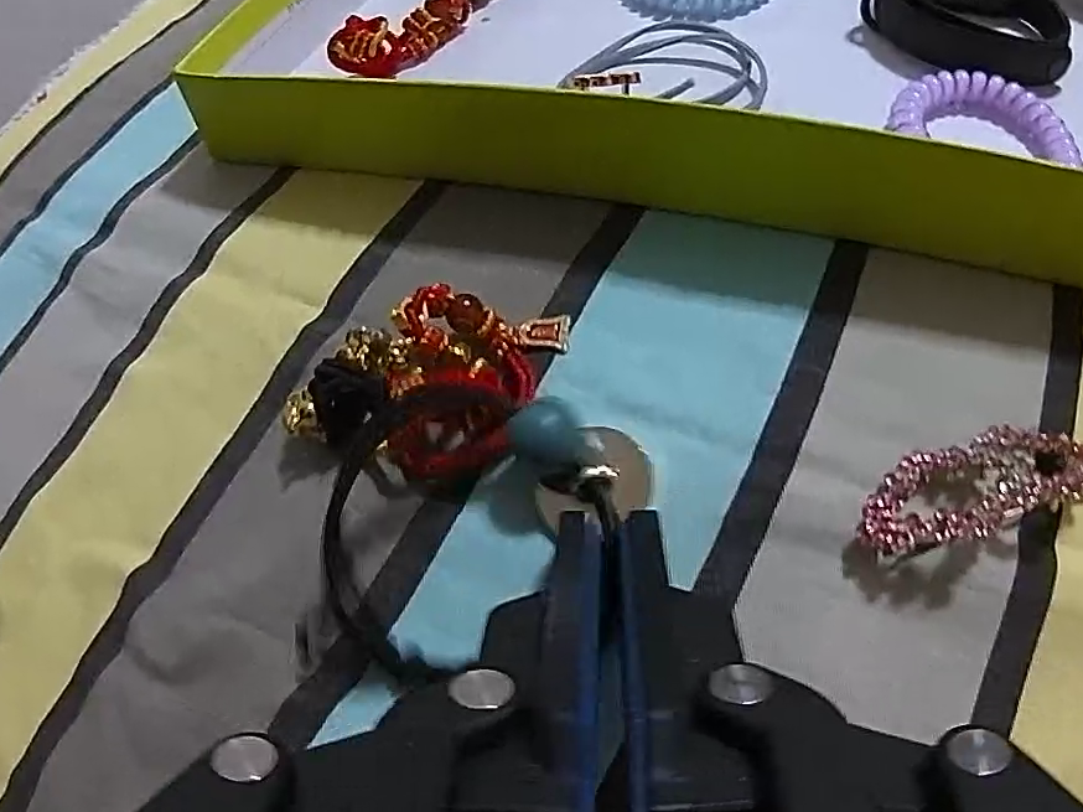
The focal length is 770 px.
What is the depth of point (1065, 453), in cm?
12.1
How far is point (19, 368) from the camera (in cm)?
17.3
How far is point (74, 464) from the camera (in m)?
0.151
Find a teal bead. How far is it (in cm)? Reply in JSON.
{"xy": [545, 433], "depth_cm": 13.0}
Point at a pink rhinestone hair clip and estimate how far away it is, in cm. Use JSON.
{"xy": [1021, 466], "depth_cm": 12.2}
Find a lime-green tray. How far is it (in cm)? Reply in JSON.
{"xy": [1076, 226], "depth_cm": 13.3}
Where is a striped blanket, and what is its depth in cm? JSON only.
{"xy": [16, 611], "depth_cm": 12.7}
